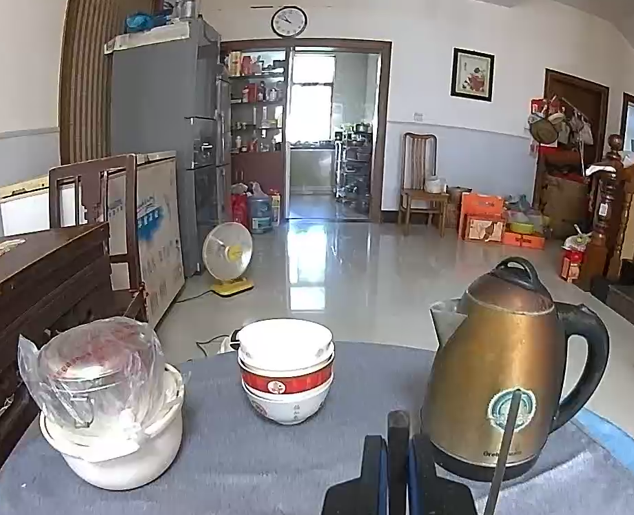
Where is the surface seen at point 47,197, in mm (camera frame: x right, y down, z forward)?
(-1061, -284, 1415)

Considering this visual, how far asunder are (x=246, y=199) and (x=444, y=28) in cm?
280.9

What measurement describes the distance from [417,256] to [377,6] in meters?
2.815

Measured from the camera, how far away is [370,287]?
276.7 centimetres

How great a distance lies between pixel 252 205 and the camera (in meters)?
4.157

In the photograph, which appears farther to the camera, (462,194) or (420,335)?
(462,194)

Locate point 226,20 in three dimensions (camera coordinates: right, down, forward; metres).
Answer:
(-1.072, -2.612, 4.046)

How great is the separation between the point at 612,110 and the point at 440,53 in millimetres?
2365

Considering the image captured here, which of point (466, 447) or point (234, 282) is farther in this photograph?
point (234, 282)

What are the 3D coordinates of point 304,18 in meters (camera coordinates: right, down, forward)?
(-0.235, -2.598, 4.063)

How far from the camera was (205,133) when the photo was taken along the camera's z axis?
3.010m

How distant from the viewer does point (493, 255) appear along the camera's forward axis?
361.0 centimetres

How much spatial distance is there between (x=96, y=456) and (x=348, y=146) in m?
4.692

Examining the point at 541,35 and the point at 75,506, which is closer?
the point at 75,506

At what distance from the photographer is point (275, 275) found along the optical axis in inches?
117.94

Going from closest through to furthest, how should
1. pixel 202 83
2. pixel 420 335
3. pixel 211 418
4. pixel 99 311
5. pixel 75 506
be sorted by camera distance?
pixel 75 506 < pixel 211 418 < pixel 99 311 < pixel 420 335 < pixel 202 83

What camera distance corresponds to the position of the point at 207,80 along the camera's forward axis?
9.662 ft

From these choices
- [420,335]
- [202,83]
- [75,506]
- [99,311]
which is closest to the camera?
[75,506]

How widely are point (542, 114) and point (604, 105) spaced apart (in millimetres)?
948

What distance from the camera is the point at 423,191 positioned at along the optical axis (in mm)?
4401

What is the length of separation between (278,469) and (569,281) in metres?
3.221

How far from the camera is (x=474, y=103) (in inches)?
170.17

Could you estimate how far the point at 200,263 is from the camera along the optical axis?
296.6cm
